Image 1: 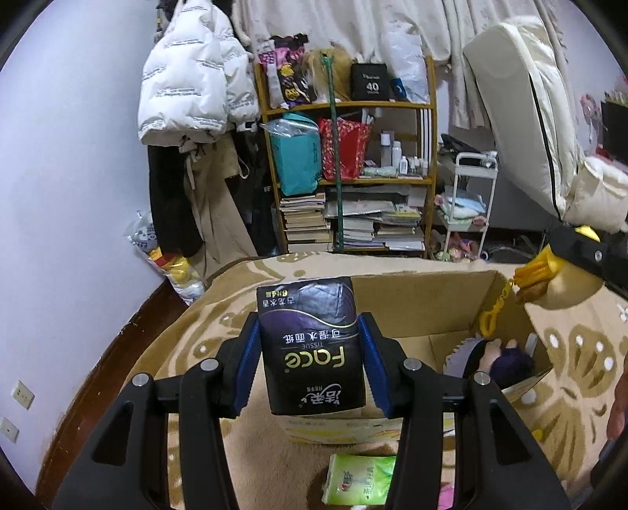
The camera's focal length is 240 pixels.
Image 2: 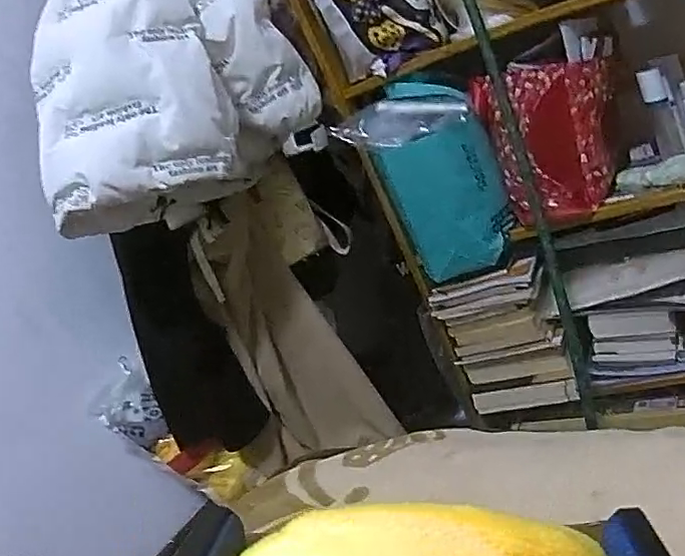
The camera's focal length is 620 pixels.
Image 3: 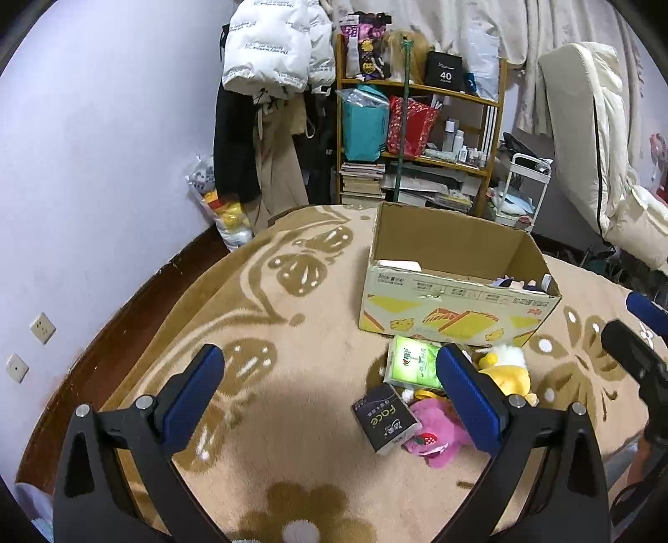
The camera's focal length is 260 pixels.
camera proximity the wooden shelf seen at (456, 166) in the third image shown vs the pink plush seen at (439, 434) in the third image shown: The pink plush
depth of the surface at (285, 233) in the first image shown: 43.5 inches
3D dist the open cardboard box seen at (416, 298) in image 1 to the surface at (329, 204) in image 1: 32.9 inches
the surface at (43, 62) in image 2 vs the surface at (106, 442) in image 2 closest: The surface at (43, 62) in image 2
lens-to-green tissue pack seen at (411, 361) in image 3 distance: 9.9 inches
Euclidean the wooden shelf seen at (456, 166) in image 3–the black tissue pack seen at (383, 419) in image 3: 42.1 inches
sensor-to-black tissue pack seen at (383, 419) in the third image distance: 8.2 inches
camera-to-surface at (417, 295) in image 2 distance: 46.4 inches
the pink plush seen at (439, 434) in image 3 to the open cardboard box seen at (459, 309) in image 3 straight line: 5.3 inches
